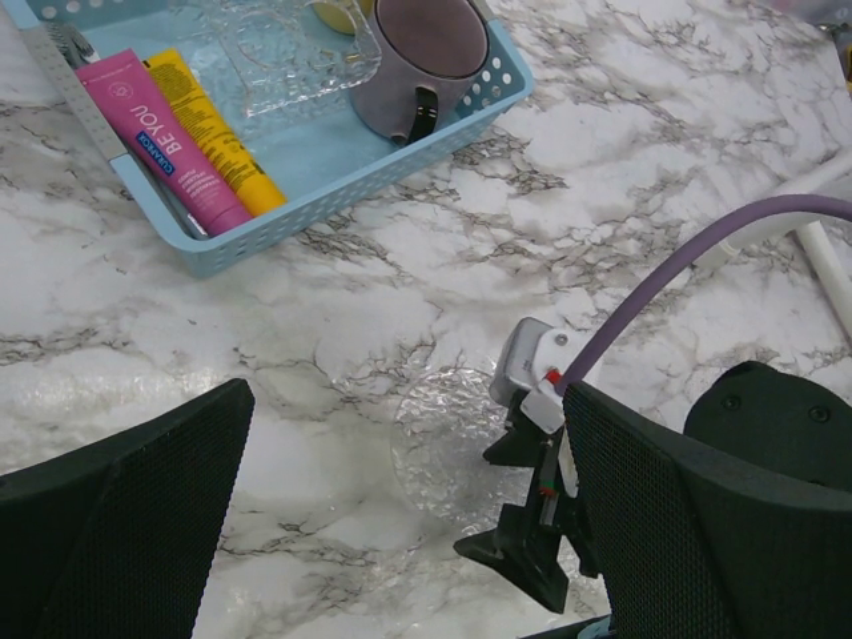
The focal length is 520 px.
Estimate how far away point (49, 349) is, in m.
0.310
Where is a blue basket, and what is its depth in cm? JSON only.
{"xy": [329, 163], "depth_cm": 40.8}
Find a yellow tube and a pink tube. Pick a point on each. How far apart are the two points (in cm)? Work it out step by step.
Yellow tube: pixel (196, 113), depth ≈ 35.3 cm
Pink tube: pixel (120, 85), depth ≈ 33.2 cm
Gap in the image plane ≈ 4.1 cm
Depth gap = 35.3 - 33.2 = 2.1 cm
Straight-line distance = √(gap in the image plane² + depth gap²) = √(4.1² + 2.1²) = 4.6 cm
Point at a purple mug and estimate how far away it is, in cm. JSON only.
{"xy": [433, 40], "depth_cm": 36.4}
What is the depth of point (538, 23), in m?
0.540
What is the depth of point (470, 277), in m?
0.436
